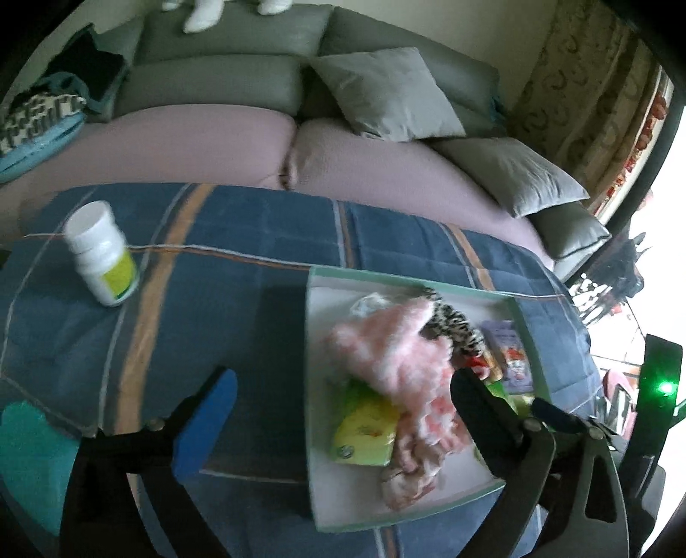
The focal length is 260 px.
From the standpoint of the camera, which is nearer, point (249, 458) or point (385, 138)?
point (249, 458)

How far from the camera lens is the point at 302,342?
0.764 ft

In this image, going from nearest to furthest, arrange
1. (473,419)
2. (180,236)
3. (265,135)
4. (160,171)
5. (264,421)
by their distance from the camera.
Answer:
(473,419) → (264,421) → (180,236) → (160,171) → (265,135)

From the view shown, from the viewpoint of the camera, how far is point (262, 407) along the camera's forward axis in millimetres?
189

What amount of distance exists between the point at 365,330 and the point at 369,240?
0.635 ft

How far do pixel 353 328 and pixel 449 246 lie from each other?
29.4 centimetres

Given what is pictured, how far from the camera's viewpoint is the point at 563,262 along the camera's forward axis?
61.8 centimetres

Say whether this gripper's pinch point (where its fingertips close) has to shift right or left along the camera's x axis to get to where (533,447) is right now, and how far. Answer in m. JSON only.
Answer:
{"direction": "right", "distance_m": 0.057}

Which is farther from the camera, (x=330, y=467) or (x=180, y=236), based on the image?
(x=180, y=236)

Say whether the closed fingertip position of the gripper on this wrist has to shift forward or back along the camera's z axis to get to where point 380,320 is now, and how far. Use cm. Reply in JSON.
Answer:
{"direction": "forward", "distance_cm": 5.3}

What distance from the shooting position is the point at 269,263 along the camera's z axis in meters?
0.27

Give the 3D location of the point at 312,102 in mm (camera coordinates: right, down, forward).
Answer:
(-100, -652, 717)

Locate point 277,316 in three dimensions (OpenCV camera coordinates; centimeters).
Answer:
(-6.0, 2.1, 24.1)

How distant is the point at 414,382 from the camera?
6.26 inches

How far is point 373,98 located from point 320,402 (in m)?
0.74

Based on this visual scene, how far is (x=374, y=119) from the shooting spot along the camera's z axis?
0.59 meters

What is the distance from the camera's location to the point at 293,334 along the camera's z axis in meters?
0.23

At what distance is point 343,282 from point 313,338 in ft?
0.22

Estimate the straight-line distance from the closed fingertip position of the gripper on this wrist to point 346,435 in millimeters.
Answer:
74

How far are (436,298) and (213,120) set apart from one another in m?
0.67

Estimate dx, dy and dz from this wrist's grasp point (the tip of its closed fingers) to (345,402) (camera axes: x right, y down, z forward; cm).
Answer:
(0.3, 4.2, 4.6)

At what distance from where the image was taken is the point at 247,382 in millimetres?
198

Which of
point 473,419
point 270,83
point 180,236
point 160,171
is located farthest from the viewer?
point 270,83

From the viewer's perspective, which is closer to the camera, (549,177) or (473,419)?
(473,419)

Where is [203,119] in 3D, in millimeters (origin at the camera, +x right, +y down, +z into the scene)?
(-366, -463, 507)

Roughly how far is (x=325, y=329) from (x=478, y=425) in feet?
0.58

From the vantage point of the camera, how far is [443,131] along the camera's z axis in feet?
2.18
